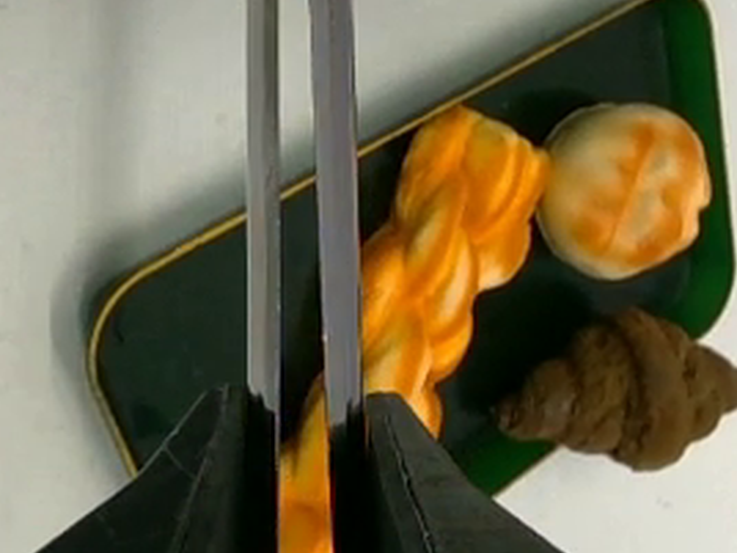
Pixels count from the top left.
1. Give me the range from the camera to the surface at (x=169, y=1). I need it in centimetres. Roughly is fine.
about 35 centimetres
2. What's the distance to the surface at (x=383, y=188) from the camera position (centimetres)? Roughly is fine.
about 42 centimetres
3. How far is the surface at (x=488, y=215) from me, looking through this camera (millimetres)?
about 429 millimetres
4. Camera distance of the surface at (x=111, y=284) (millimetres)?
about 365 millimetres
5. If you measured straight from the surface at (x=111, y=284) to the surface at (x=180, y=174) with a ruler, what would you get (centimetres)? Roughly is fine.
about 4 centimetres
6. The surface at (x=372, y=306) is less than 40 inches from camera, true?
yes
